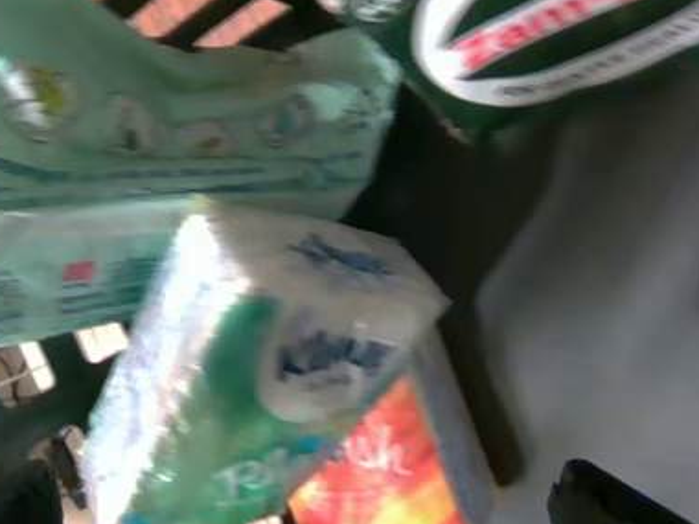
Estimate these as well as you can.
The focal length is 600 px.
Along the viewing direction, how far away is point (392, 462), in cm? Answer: ~14 cm
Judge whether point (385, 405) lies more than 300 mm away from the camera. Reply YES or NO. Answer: NO
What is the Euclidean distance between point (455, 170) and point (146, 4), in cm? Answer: ~8 cm
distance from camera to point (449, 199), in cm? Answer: ~15 cm
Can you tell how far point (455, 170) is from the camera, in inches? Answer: ~6 in
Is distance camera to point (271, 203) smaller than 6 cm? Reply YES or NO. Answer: NO
